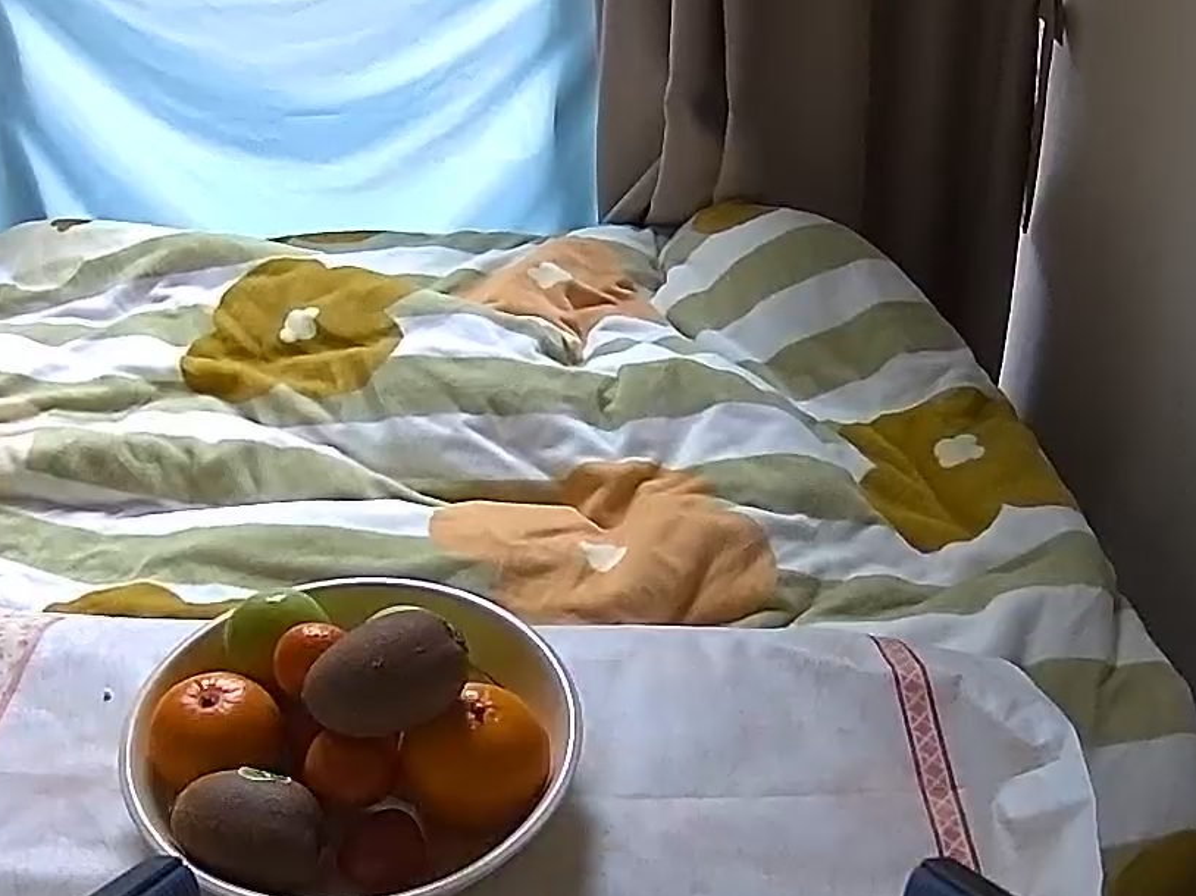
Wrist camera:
| true width of the brown kiwi @ [400, 669] (inches) | 2 |
| true distance the white bowl @ [507, 649] to the brown kiwi @ [400, 669] (inches) | 4 |
